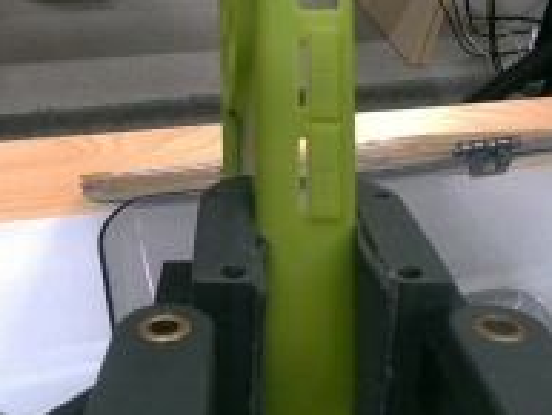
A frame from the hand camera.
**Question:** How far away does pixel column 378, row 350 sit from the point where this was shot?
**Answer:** ~83 millimetres

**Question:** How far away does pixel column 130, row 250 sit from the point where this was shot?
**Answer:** ~213 millimetres

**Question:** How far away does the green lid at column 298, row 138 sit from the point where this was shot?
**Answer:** ~94 millimetres

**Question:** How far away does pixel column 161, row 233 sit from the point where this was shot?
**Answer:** ~224 millimetres

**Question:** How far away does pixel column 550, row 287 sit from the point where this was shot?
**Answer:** ~353 millimetres

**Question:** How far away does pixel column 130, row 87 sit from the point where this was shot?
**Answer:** ~1517 millimetres

